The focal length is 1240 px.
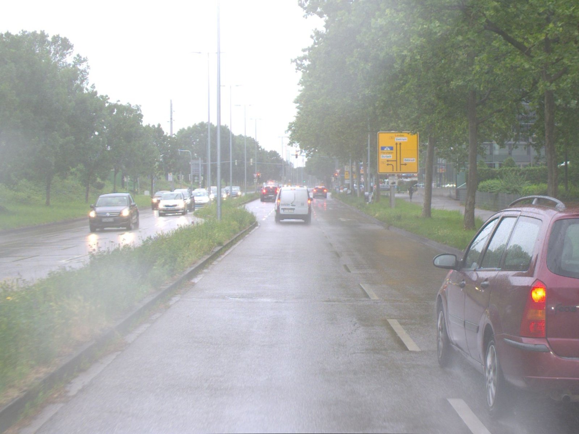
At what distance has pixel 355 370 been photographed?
10640mm

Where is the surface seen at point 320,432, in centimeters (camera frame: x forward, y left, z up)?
(790, -20, -137)

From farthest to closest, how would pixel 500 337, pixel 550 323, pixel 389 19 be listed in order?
1. pixel 389 19
2. pixel 500 337
3. pixel 550 323

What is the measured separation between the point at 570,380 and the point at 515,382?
2.71ft

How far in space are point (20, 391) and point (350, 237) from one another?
70.6 m

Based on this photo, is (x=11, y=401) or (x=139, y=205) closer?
(x=11, y=401)

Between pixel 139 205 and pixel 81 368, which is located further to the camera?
pixel 139 205

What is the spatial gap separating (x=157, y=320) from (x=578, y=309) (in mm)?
8115

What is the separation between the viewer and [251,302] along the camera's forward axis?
671 inches

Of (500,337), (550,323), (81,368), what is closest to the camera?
(550,323)

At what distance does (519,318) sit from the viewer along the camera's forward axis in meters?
7.27

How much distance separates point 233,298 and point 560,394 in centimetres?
1064

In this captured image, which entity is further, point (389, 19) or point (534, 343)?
point (389, 19)

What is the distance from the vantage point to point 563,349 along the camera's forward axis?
278 inches

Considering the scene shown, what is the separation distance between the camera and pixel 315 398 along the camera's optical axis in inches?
358

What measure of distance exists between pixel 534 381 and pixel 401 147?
71.8m

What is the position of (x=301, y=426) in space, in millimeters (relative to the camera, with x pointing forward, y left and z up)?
(8086, -76, -1361)

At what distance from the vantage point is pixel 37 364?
371 inches

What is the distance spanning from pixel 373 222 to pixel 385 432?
71.5 meters

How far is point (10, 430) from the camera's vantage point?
7.52 metres

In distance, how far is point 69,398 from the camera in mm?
9113

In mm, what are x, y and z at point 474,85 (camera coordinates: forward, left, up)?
(41032, -6154, 4349)

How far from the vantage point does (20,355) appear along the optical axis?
881 cm
